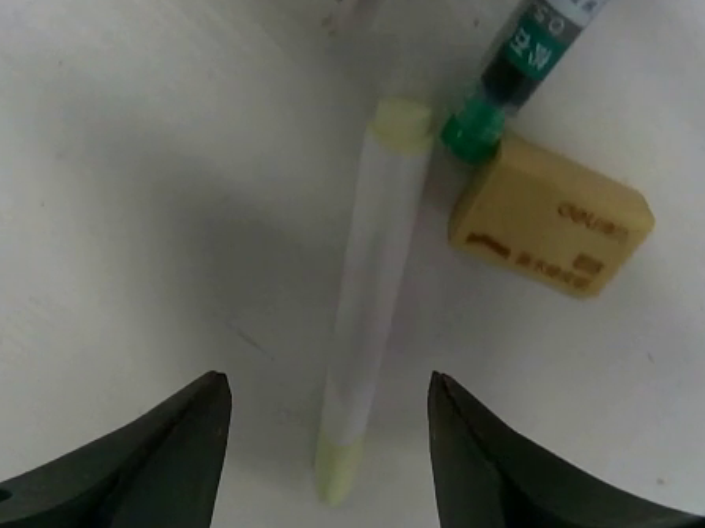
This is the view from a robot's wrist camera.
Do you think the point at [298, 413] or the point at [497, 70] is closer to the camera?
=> point at [497, 70]
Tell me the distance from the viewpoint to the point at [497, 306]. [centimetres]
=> 14.3
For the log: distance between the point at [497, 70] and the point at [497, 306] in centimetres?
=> 5.6
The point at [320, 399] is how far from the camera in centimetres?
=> 16.9
